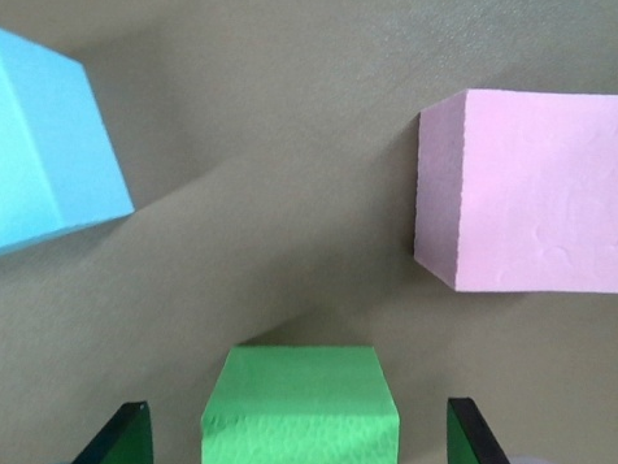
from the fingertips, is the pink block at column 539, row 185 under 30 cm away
Yes.
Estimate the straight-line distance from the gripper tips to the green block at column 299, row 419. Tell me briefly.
Measured from the fingertips, the green block at column 299, row 419 is 0.017 m away.
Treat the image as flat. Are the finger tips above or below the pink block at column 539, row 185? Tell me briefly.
In the image, the finger tips are below the pink block at column 539, row 185.
